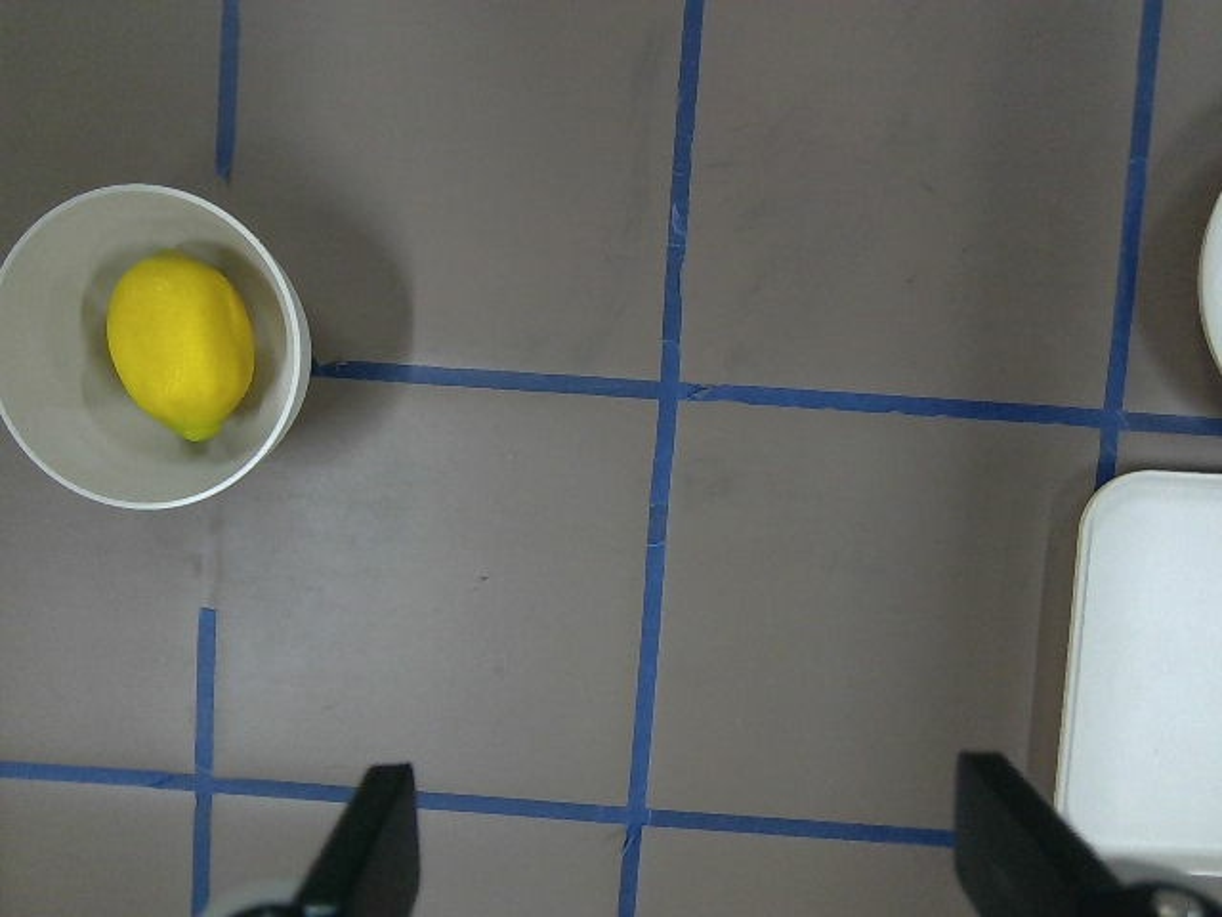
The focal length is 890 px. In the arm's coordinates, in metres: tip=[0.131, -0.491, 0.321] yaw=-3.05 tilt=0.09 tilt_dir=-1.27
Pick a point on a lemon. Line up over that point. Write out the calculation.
Lemon: pixel (180, 339)
Going straight down, the gripper lands at: (651, 551)
Error right in the picture ≈ -0.224 m
Error up in the picture ≈ 0.115 m
Picture right, in the arm's axes = (cos(yaw), sin(yaw)) = (cos(-3.05), sin(-3.05)) = (-0.996, -0.091)
Picture up, in the arm's axes = (-sin(yaw), cos(yaw)) = (0.091, -0.996)
Move = error right · picture right + error up · picture up = -0.224 · (-0.996, -0.091) + 0.115 · (0.091, -0.996) = (0.234, -0.094) m
New position = tip + move = (0.131, -0.491) + (0.234, -0.094) = (0.365, -0.585) m
Distance to move = √(0.234² + (-0.094)²) = 0.252 m
Already lined up (within 0.02 m)? 0.252 ≥ 0.02, so no
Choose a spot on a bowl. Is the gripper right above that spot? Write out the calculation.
Bowl: pixel (69, 411)
Going straight down, the gripper lands at: (651, 551)
Error right in the picture ≈ -0.291 m
Error up in the picture ≈ 0.082 m
Picture right, in the arm's axes = (cos(yaw), sin(yaw)) = (cos(-3.05), sin(-3.05)) = (-0.996, -0.091)
Picture up, in the arm's axes = (-sin(yaw), cos(yaw)) = (0.091, -0.996)
Move = error right · picture right + error up · picture up = -0.291 · (-0.996, -0.091) + 0.082 · (0.091, -0.996) = (0.297, -0.055) m
New position = tip + move = (0.131, -0.491) + (0.297, -0.055) = (0.428, -0.546) m
Distance to move = √(0.297² + (-0.055)²) = 0.302 m
Lined up (within 0.02 m)? 0.302 ≥ 0.02, so no
